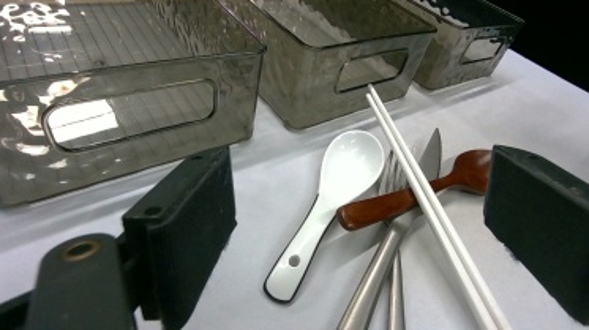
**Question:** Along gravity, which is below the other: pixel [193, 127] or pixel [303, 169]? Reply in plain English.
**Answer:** Pixel [303, 169] is lower.

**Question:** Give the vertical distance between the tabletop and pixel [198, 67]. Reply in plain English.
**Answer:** Its height is 7.1 cm.

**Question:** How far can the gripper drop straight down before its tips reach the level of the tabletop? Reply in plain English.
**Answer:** The tips are 10.4 cm up.

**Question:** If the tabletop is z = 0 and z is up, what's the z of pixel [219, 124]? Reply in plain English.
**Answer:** Its height is 2.4 cm.

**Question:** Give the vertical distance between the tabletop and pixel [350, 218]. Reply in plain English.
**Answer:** It's 2.6 cm up.

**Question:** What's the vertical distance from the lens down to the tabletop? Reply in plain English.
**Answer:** It's 18.0 cm up.

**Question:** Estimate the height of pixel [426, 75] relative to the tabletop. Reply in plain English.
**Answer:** It's 1.9 cm up.

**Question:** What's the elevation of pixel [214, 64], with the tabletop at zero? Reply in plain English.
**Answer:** Its height is 7.1 cm.

